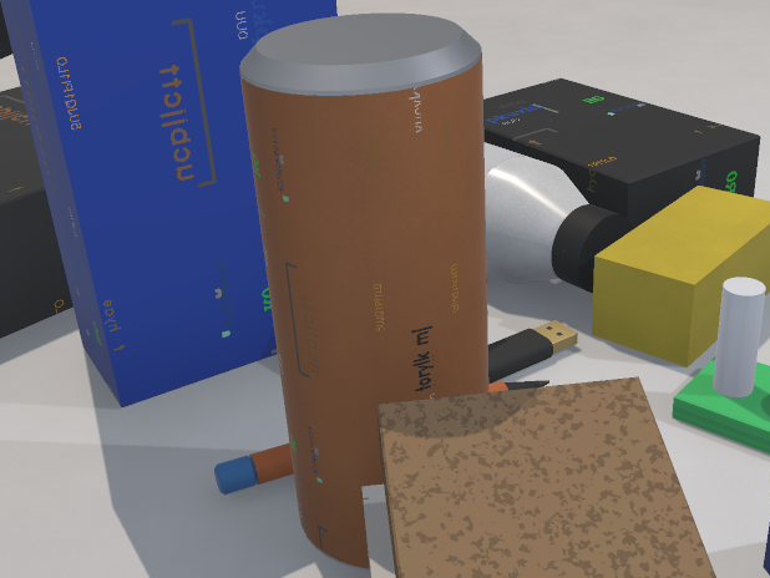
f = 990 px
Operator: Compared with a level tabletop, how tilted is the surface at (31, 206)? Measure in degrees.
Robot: 90
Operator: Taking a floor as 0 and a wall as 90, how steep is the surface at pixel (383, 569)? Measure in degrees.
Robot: 0
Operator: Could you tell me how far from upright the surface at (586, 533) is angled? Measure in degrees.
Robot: 74
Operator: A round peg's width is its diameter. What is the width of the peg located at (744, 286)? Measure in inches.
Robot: 0.5
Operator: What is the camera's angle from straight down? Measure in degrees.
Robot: 62
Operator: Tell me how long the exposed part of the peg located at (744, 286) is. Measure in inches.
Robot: 1.4
